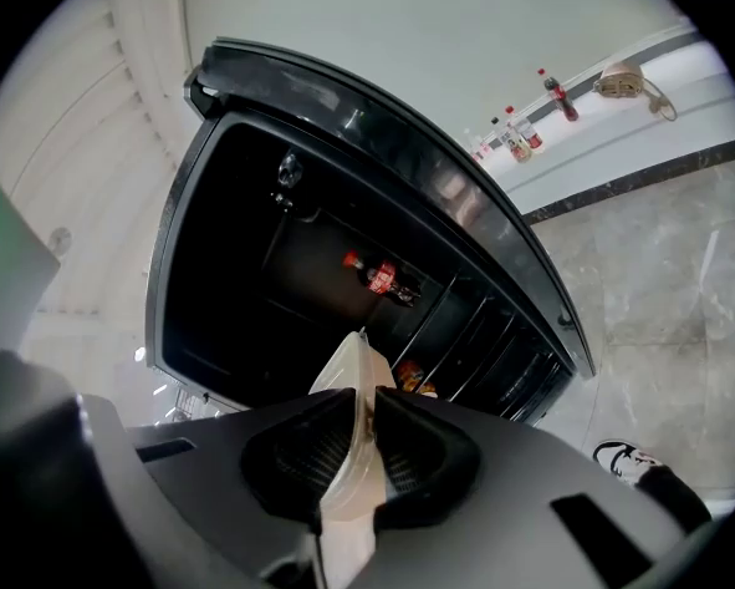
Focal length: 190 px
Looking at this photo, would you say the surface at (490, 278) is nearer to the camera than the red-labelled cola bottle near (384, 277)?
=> Yes.
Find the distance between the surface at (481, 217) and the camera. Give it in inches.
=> 6.1 in.
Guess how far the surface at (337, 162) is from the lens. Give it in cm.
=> 15.5 cm.
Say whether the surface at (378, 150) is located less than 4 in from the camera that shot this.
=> No.
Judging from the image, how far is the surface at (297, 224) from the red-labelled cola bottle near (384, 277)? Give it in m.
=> 0.294 m.
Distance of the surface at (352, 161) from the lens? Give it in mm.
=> 153 mm.
